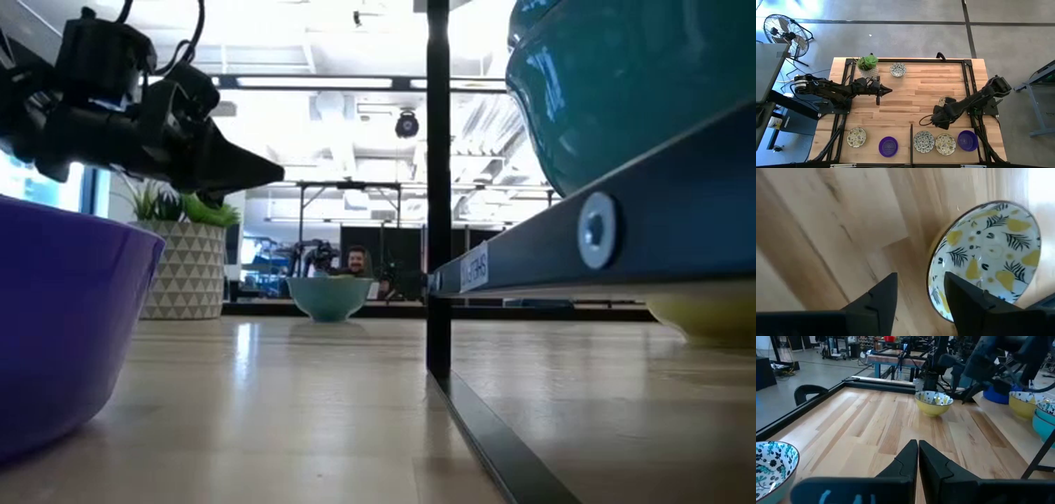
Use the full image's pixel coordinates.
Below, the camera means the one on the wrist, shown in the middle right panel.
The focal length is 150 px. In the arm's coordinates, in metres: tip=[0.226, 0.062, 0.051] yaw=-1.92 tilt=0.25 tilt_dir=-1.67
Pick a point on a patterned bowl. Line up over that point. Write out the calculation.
Patterned bowl: at (987, 257)
Where the gripper would land: (903, 252)
Offset right in the image ≈ 0.093 m
Offset up in the image ≈ -0.006 m
Image right, in the arm's axes = (cos(yaw), sin(yaw)) = (cos(-1.92), sin(-1.92)) = (-0.342, -0.940)
Image up, in the arm's axes = (-sin(yaw), cos(yaw)) = (0.940, -0.342)
Move = offset right × image right + offset up × image up = 0.093 × (-0.342, -0.940) + (-0.006) × (0.940, -0.342) = (-0.037, -0.085) m
Target = tip + move = (0.226, 0.062) + (-0.037, -0.085) = (0.189, -0.023) m
Length of the move = √((-0.037)² + (-0.085)²) = 0.093 m
Lined up already (within 0.02 m)? 0.093 ≥ 0.02, so no
